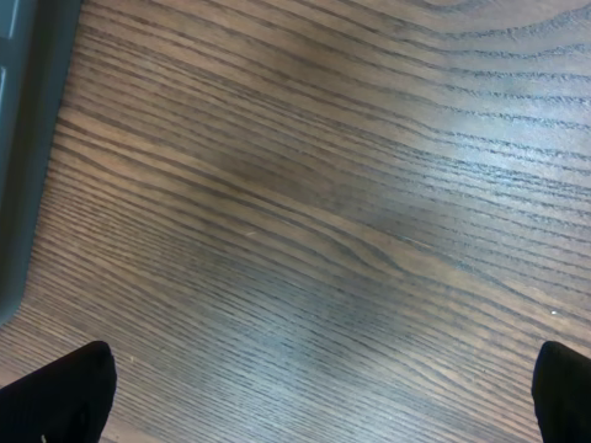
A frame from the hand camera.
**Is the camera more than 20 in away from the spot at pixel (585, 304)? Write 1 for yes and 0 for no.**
0

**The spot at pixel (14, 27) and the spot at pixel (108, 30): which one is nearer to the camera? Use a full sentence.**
In this photo, of the spot at pixel (14, 27) and the spot at pixel (108, 30), the one closer to the camera is the spot at pixel (14, 27).

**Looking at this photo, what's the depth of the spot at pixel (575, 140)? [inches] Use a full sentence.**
The spot at pixel (575, 140) is at a depth of 6.4 in.

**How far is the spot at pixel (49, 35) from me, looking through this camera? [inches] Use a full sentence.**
The spot at pixel (49, 35) lies at roughly 7.1 in from the camera.

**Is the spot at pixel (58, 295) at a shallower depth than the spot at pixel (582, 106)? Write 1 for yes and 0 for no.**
0

